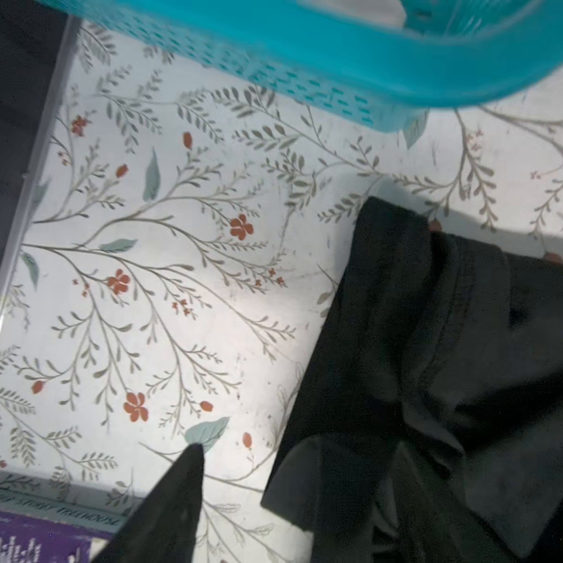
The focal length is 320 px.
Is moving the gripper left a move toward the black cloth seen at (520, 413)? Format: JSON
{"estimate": false}
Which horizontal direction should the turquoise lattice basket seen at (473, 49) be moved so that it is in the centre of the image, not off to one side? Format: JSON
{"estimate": "left"}
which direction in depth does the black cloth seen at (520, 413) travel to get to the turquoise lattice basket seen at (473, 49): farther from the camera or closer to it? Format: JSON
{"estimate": "closer"}
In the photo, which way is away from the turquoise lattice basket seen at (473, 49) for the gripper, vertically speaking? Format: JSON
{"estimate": "down"}
